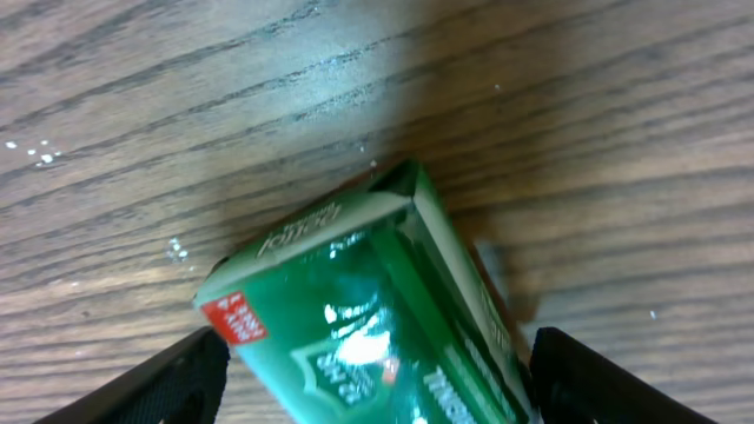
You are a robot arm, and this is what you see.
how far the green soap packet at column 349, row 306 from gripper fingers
2.9 centimeters.
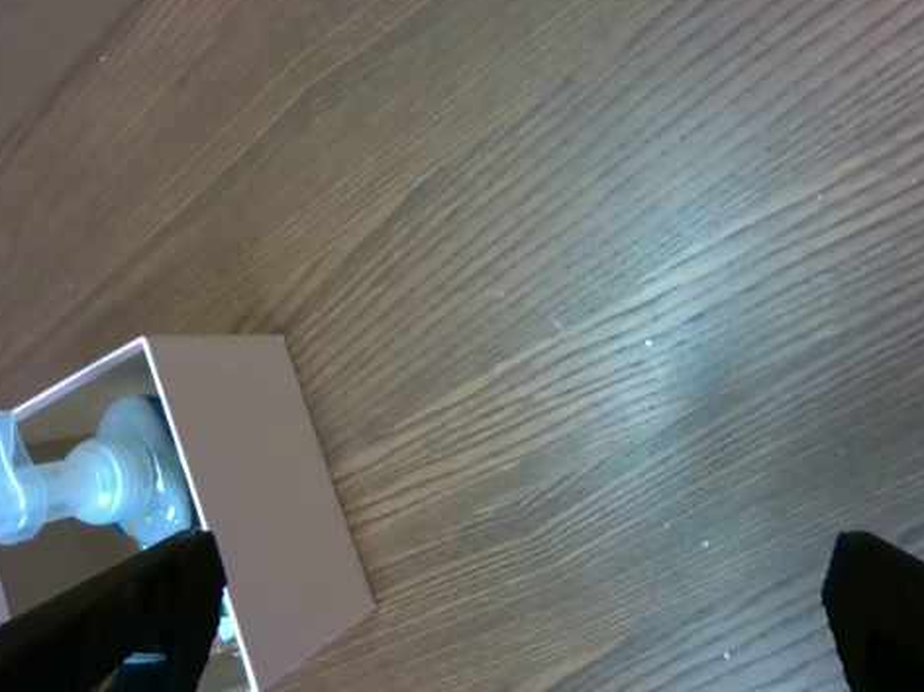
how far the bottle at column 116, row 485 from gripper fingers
28.5 centimeters.
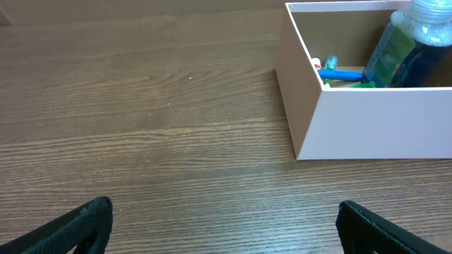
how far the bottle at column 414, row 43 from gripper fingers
29.4 centimeters.
